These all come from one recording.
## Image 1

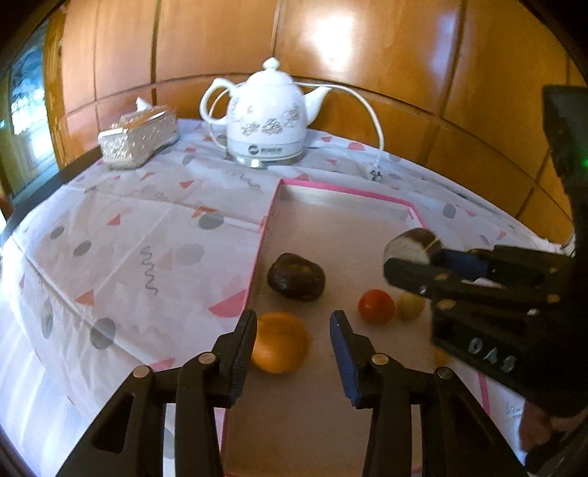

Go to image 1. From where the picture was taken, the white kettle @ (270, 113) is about 0.306 m away.
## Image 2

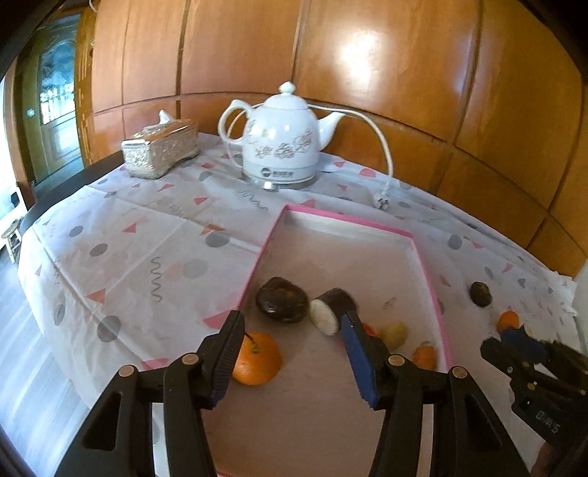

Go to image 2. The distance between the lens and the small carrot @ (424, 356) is 0.162 m.
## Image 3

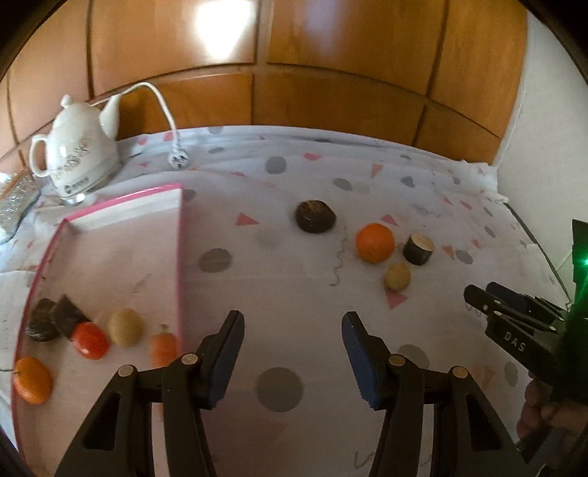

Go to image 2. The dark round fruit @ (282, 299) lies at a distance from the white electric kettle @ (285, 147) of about 0.272 m.
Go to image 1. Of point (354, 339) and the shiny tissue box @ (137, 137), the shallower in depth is point (354, 339).
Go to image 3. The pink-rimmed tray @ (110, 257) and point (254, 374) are 0.188 m apart.
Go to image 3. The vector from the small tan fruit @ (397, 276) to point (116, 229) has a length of 0.304 m.
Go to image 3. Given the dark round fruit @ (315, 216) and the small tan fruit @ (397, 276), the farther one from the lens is the dark round fruit.
